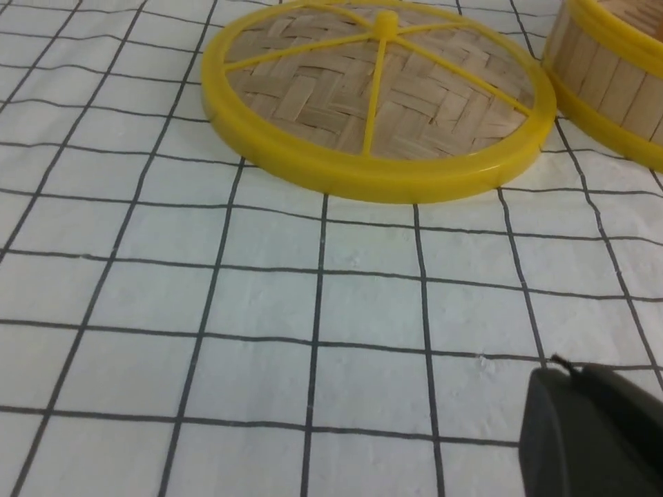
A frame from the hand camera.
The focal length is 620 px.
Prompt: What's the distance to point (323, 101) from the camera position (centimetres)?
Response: 35.1 cm

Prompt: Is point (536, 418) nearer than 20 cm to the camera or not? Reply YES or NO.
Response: YES

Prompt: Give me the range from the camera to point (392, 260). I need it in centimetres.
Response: 29.9 cm

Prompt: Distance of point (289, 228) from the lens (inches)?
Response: 12.2 in

